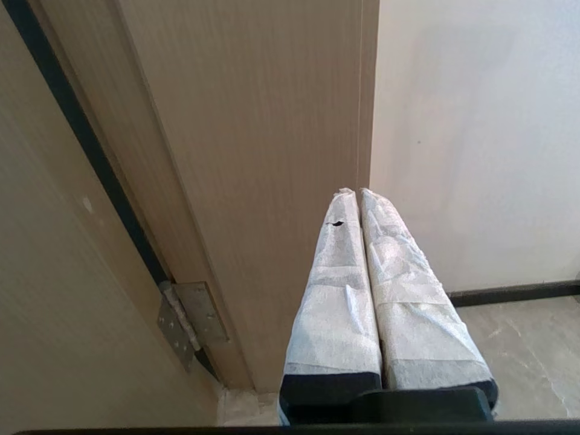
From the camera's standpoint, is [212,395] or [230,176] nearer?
[230,176]

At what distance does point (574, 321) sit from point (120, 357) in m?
0.87

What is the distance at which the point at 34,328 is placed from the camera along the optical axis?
0.33 m

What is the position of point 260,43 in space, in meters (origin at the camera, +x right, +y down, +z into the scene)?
(-0.023, -0.138, 0.318)

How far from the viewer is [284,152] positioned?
0.39m

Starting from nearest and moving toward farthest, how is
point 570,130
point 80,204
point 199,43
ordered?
point 199,43 < point 80,204 < point 570,130

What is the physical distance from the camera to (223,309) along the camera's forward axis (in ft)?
1.86

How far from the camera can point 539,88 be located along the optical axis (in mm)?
513

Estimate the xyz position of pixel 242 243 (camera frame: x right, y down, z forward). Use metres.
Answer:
(-0.055, 0.031, 0.467)

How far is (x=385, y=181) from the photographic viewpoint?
2.016ft

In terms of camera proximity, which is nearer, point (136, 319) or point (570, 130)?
point (136, 319)

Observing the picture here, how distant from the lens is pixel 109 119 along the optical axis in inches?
15.03

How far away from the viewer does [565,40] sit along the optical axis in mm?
470

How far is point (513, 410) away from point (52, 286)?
2.464 ft

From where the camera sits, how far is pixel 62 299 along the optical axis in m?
0.36

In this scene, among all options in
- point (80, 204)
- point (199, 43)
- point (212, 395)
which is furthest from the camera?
point (212, 395)

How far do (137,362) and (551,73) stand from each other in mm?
636

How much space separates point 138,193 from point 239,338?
10.82 inches

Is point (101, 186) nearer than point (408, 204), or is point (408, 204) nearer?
point (101, 186)

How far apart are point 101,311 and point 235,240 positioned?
0.15 m

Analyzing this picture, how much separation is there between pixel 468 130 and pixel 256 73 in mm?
362

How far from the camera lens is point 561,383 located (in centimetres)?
70.4

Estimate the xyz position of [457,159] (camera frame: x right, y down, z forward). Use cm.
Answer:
(25.6, -8.9, 58.8)
